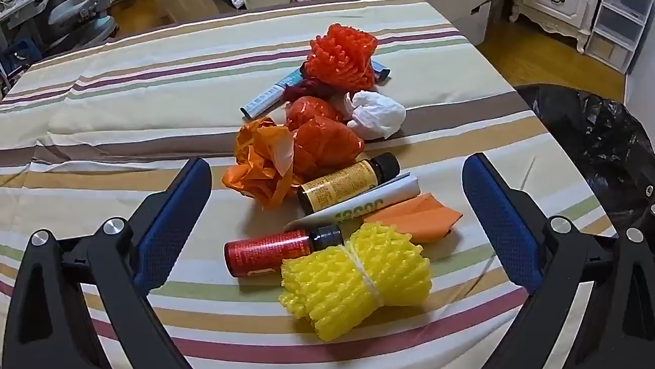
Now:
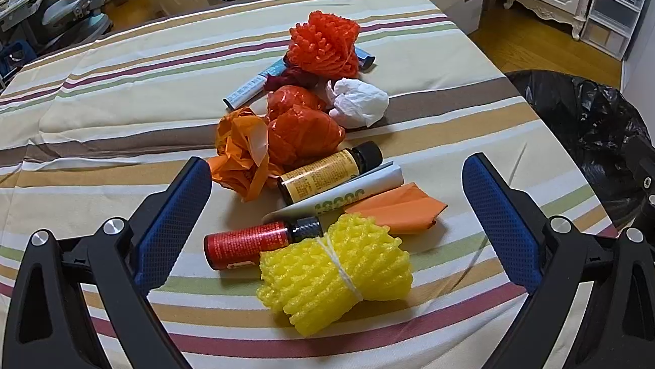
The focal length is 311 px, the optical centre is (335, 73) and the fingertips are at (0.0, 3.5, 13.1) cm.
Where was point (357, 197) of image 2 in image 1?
[376, 207]
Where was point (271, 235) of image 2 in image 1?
[293, 242]
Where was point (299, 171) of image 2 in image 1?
[320, 181]
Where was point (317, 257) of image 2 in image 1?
[341, 263]
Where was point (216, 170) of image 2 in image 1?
[237, 179]
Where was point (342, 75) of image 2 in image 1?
[360, 87]
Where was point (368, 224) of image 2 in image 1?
[391, 232]
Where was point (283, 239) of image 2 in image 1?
[305, 246]
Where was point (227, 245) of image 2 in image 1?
[249, 252]
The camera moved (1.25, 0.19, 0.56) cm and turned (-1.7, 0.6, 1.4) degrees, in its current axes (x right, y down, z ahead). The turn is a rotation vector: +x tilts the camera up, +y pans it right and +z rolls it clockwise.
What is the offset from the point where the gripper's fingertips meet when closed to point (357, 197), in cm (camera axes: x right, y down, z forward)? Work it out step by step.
Same point in image 1: (376, 207)
Lens distortion: too large to triangulate
Estimated depth ≈ 18.3 cm
Right of the camera ≈ 1.4 cm
Down from the camera ≈ 7.7 cm
Offset = (right, down, depth) − fingertips = (1.4, 7.7, 18.3) − (0.0, 3.5, 13.1) = (1.4, 4.2, 5.2) cm
Between the fingers? no
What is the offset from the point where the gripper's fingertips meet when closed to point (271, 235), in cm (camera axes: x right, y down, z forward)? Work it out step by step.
Same point in image 1: (293, 242)
Lens distortion: too large to triangulate
Estimated depth ≈ 15.5 cm
Right of the camera ≈ -3.6 cm
Down from the camera ≈ 9.0 cm
Offset = (right, down, depth) − fingertips = (-3.6, 9.0, 15.5) − (0.0, 3.5, 13.1) = (-3.6, 5.5, 2.4) cm
Between the fingers? no
